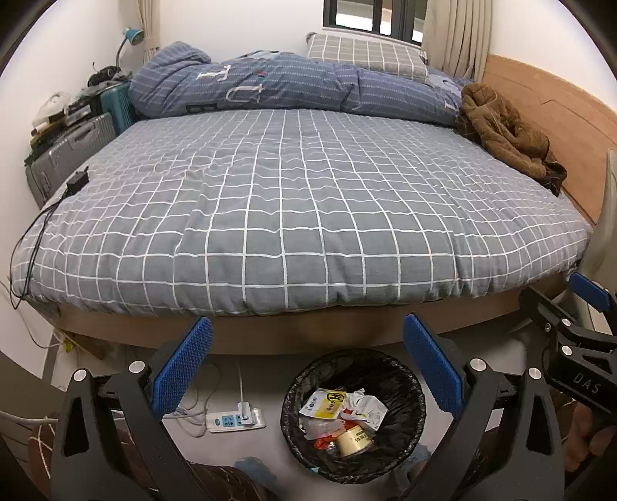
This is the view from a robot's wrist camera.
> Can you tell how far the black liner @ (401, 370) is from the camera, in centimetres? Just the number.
41.8
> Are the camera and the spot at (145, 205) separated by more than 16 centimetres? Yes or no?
Yes
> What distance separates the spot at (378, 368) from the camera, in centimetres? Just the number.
45.1
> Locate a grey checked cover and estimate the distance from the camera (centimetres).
(309, 200), 34.7 centimetres
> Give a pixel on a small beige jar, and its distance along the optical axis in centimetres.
(353, 439), 40.8 centimetres
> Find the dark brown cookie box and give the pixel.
No dark brown cookie box visible
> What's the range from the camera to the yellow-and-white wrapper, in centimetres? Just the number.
46.1
